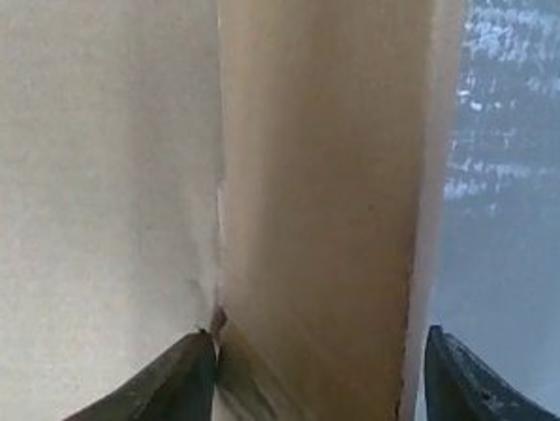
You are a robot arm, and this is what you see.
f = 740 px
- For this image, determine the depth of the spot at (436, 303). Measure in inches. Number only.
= 6.3
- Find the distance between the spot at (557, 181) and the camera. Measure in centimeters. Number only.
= 14.9
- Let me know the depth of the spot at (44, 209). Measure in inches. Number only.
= 5.9
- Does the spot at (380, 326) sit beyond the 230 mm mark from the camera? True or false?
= False
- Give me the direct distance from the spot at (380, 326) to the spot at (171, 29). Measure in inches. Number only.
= 2.6
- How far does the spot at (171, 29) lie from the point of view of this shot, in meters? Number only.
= 0.137
